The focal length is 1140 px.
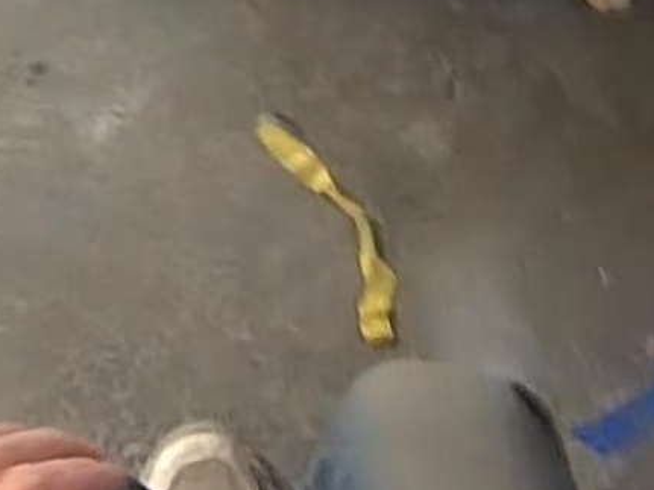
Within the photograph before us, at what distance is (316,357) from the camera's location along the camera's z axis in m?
0.82

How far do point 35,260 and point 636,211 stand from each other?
437mm

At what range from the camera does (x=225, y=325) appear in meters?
0.82

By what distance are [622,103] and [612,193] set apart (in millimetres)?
67

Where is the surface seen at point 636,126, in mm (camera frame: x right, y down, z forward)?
(226, -88, 837)

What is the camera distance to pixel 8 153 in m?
0.82

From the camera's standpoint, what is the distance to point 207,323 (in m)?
0.82

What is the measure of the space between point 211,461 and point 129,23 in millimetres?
321

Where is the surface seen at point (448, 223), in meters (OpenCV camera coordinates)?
(0.088, -0.017, 0.833)

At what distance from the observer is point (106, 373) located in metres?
0.82

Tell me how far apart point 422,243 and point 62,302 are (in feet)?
0.86

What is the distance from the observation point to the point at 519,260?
835 mm

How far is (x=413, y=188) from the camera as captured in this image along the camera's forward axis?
2.731ft

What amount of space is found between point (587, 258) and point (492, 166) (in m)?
0.10

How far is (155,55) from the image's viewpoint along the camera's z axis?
829 mm

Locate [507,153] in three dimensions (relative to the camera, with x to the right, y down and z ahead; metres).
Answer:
(0.132, -0.068, 0.839)

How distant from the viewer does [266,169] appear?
82.6 centimetres
